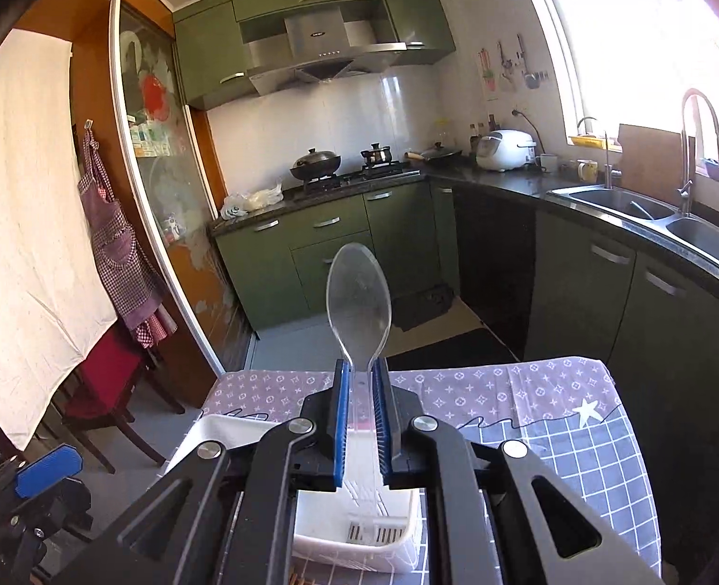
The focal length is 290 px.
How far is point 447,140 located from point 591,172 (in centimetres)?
127.9

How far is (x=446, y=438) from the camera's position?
0.237 feet

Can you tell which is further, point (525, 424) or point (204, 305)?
point (204, 305)

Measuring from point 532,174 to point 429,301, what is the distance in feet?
3.295

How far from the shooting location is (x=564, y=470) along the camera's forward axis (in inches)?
7.66

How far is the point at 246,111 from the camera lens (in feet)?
5.472

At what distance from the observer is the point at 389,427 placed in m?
0.080

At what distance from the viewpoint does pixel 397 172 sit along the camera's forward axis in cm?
163.8

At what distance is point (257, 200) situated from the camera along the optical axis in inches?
65.95

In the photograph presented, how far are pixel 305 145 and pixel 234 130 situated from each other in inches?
21.12

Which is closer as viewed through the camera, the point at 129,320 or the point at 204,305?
the point at 129,320

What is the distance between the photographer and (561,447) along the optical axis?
0.218m

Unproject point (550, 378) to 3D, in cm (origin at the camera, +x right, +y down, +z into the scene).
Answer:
(24.5, 10.8, 30.3)

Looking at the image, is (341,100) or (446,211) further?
(341,100)

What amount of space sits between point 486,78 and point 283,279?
5.951 ft

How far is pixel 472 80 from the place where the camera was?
4.704 ft

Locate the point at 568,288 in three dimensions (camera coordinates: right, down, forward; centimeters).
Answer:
(63.7, -1.7, 72.4)
